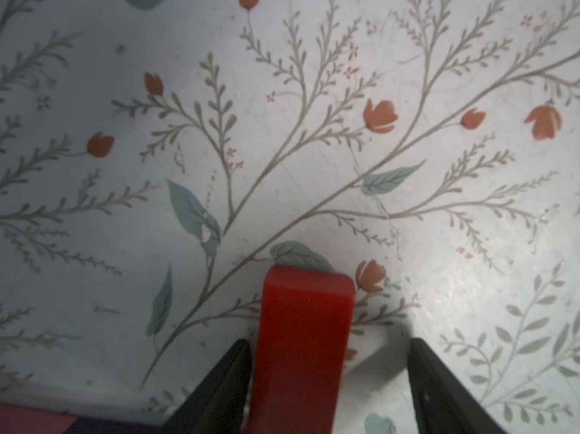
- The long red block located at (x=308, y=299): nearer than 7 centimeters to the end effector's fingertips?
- yes
